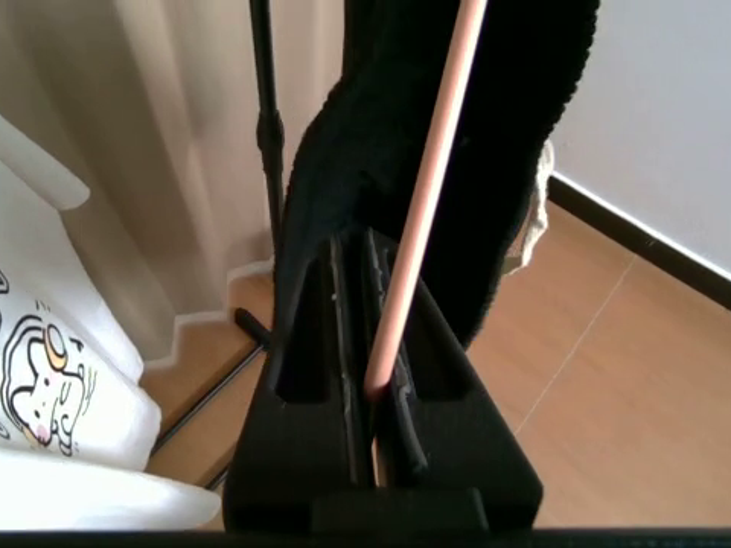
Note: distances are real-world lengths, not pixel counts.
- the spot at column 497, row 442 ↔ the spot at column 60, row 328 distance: 24.4 inches
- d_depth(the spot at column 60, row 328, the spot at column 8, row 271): 3.5 inches
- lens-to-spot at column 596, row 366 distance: 55.1 inches
